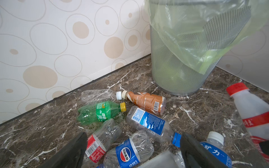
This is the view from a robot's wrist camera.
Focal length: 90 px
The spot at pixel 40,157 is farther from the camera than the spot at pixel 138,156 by seven centimetres.
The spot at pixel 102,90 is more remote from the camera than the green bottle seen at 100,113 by eight centimetres.
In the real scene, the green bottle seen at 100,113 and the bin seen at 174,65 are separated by twenty-seven centimetres, point to point.
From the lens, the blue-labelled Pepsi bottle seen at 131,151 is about twenty-three centimetres away.
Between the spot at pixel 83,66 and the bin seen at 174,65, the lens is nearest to the bin seen at 174,65.
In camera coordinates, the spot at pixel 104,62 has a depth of fifty centimetres.
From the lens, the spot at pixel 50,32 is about thirty-three centimetres away.
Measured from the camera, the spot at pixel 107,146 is twenty-six centimetres away.
